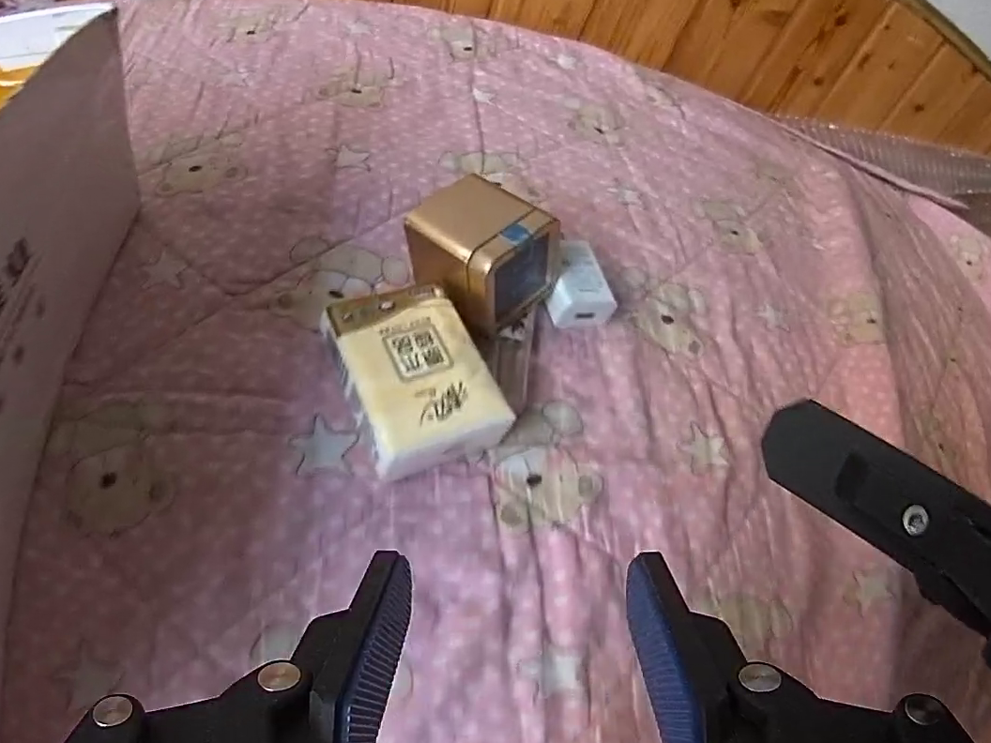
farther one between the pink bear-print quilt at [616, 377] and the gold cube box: The pink bear-print quilt
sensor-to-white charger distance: 10.8 inches
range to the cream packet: 8.5 inches
